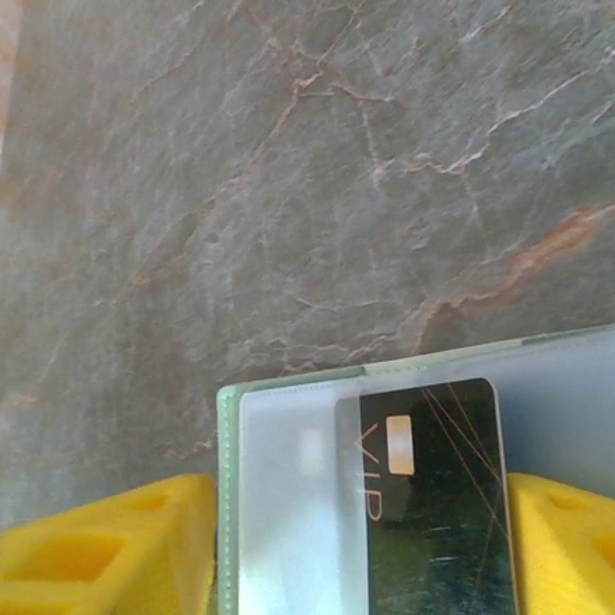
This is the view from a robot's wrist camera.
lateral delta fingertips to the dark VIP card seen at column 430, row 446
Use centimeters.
Right: 1.3 cm

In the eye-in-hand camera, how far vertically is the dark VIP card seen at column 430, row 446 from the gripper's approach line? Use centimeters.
Up: 0.5 cm

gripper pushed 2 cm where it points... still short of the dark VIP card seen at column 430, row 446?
No

